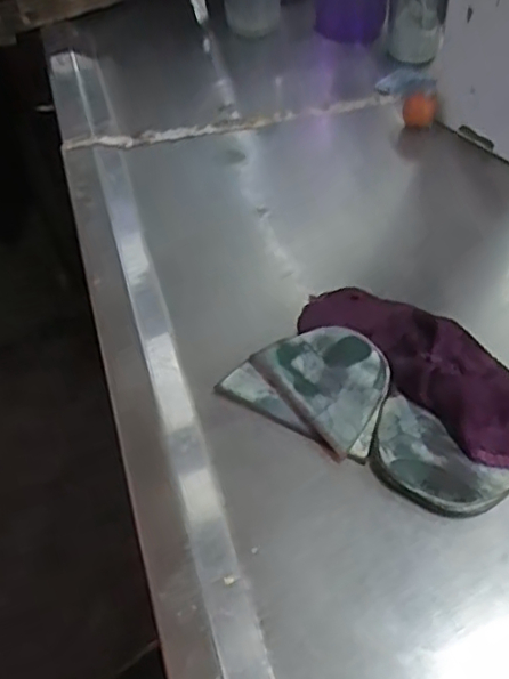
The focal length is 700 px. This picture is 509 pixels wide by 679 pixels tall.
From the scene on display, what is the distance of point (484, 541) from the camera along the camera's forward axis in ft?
1.14

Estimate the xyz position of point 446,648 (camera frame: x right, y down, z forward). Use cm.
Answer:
(9.0, 14.4, 31.4)

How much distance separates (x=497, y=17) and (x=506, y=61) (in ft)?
0.10

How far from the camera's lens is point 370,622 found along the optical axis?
32.7 cm

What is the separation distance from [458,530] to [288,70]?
20.38 inches

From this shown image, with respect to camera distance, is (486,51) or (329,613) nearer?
(329,613)

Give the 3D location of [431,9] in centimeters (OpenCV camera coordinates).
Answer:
(17.1, -31.4, 66.4)

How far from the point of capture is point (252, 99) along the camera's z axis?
71.7cm

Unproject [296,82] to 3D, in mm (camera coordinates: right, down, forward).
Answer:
(44, -254, 709)

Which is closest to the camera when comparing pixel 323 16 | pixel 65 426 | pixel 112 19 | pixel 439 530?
pixel 439 530

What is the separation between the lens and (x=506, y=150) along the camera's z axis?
0.56 meters

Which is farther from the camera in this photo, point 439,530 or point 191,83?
point 191,83

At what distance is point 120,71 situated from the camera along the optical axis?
2.325 feet

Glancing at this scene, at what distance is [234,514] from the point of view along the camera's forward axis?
0.37 m

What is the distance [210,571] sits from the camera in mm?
345

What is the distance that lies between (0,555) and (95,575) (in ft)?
0.43

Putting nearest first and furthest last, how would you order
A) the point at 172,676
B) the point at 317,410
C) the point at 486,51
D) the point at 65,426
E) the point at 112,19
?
1. the point at 172,676
2. the point at 317,410
3. the point at 486,51
4. the point at 112,19
5. the point at 65,426

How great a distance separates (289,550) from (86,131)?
0.40 m

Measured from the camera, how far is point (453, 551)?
34.6 centimetres

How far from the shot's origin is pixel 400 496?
368 mm

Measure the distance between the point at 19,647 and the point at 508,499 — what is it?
0.78 m

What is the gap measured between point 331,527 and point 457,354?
12.9cm

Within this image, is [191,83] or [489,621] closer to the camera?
[489,621]
